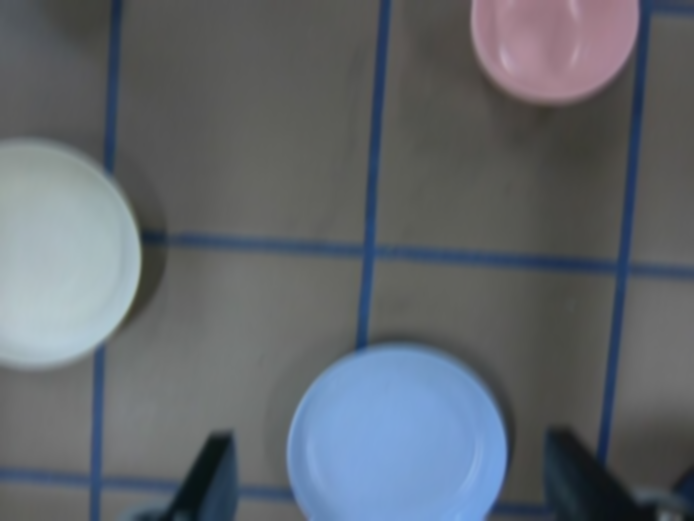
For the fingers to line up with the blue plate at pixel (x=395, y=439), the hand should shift 0.031 m to the right.
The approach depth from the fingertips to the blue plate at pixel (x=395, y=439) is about 0.312 m.
